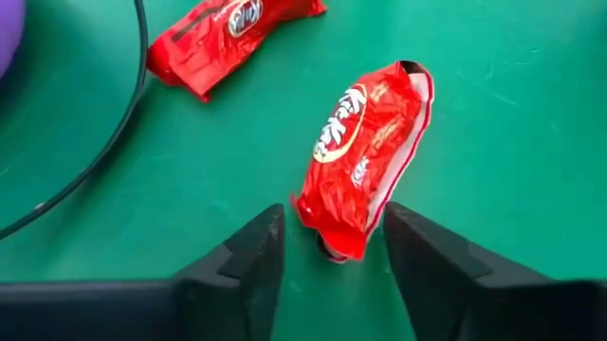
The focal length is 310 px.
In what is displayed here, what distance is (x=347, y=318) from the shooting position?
106mm

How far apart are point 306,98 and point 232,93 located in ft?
0.108

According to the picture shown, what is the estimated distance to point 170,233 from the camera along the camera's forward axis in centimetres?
11.7

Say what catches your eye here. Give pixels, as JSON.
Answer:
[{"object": "black cable", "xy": [134, 105]}]

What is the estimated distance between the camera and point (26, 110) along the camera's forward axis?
13.5 centimetres

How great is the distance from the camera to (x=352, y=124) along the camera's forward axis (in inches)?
4.35

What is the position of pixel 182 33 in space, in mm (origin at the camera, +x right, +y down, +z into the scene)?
(-49, -56, 127)

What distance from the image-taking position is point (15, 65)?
0.143 meters

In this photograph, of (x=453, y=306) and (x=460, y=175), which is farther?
(x=460, y=175)

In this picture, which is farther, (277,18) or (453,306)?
(277,18)

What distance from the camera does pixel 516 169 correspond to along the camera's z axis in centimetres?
12.4

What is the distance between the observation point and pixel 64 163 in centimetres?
12.6

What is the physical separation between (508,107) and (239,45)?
11.9cm

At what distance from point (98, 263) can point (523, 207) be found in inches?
6.39

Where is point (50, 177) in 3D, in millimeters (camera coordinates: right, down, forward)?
(-102, 3, 125)

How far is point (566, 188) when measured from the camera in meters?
0.121

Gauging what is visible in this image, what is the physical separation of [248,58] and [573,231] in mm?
150
